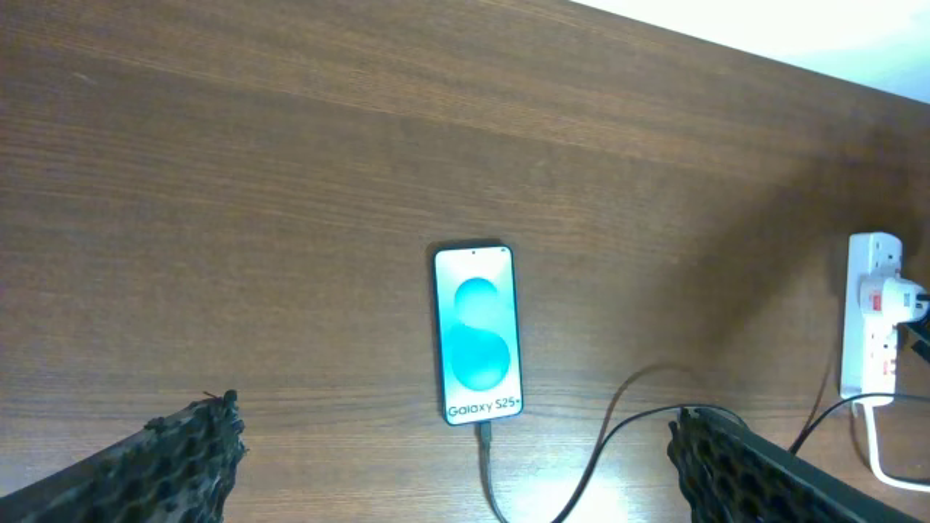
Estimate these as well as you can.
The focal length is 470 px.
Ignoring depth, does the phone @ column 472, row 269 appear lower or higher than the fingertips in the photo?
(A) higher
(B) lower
(A)

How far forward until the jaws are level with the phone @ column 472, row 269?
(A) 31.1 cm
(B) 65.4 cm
(A)

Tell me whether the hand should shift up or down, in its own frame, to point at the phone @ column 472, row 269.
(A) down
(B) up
(A)

